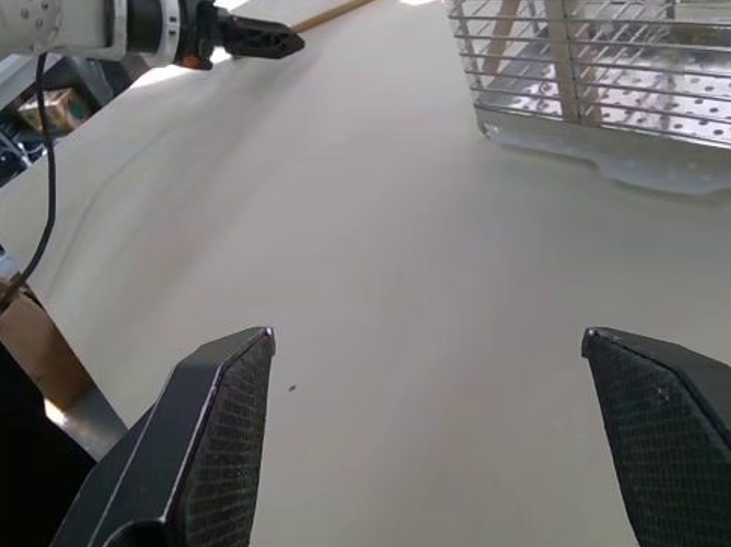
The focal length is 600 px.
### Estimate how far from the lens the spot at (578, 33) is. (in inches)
10.8 in

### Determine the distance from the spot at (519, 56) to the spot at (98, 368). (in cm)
29.1 cm

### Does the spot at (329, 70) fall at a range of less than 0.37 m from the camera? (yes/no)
no

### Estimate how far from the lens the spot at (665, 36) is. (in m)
0.273 m

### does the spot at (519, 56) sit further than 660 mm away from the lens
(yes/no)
no

